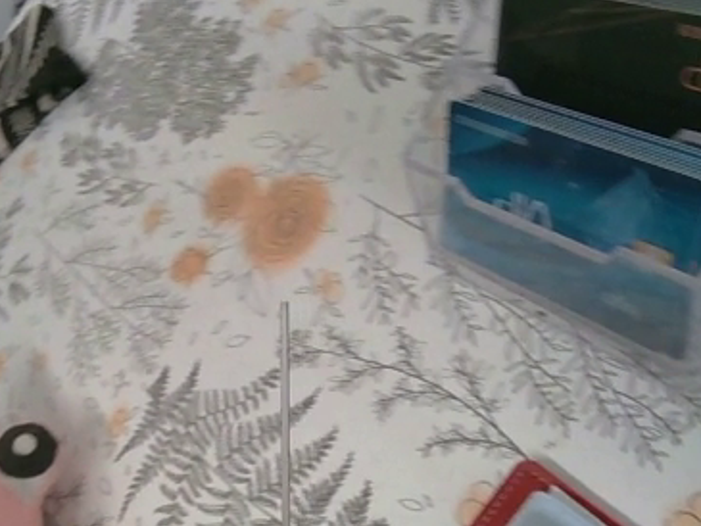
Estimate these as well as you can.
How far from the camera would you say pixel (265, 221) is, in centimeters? That's 34.4 centimeters.
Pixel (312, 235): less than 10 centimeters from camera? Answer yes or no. no
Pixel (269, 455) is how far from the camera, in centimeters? The depth is 29.1 centimeters.
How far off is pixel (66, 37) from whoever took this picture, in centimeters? Approximately 51.5 centimeters.
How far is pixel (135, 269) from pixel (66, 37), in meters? Straight line: 0.225 meters.
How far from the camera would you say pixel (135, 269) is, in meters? It's about 0.379 meters away.
